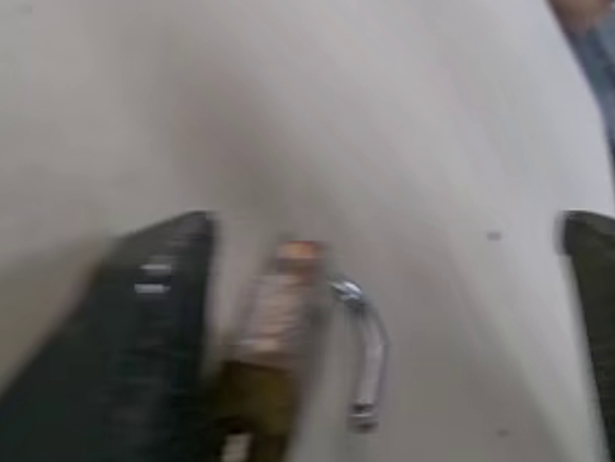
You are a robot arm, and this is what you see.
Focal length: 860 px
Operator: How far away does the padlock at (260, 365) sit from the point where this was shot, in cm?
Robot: Around 9.4 cm.
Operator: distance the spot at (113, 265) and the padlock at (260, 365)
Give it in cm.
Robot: Around 1.9 cm.
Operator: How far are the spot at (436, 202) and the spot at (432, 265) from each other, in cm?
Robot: Around 2.4 cm.
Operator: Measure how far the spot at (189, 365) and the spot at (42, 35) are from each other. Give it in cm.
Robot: Around 4.4 cm.
